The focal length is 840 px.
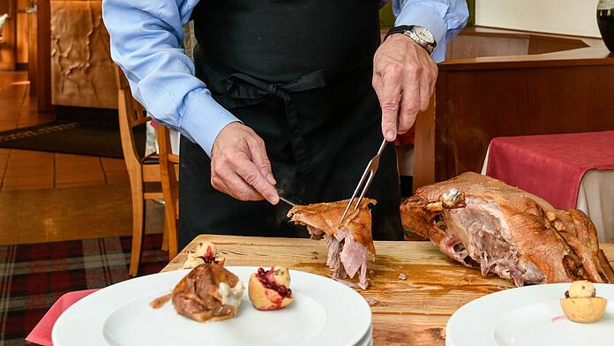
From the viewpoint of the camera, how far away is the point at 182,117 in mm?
1506

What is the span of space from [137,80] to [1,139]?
6372mm

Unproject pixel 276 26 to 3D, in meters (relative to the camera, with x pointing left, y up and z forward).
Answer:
(0.06, 0.30, 1.69)

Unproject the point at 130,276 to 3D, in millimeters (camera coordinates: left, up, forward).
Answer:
(840, -492, 3974)

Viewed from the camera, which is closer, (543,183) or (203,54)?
(203,54)

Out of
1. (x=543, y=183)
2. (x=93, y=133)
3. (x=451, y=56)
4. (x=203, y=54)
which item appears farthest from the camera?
(x=93, y=133)

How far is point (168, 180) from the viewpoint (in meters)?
3.82

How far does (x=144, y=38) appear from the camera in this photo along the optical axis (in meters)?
1.54

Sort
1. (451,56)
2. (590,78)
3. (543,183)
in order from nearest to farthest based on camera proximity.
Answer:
(543,183) → (590,78) → (451,56)

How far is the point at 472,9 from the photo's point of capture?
581 cm

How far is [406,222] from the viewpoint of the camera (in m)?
1.47

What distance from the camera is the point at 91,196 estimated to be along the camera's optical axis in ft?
18.1

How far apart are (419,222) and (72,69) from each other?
751 centimetres

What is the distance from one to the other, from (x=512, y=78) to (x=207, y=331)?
269cm

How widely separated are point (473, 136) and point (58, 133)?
17.6 feet

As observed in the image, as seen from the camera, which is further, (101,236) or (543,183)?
(101,236)

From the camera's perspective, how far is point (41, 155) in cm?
684

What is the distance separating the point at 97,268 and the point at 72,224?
2.94 feet

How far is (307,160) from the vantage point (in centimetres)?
173

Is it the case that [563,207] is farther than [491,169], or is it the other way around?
[491,169]

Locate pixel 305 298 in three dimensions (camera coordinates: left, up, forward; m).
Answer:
(0.00, -0.15, 1.01)

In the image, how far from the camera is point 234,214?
1723 millimetres

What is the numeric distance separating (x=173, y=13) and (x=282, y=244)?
49 cm
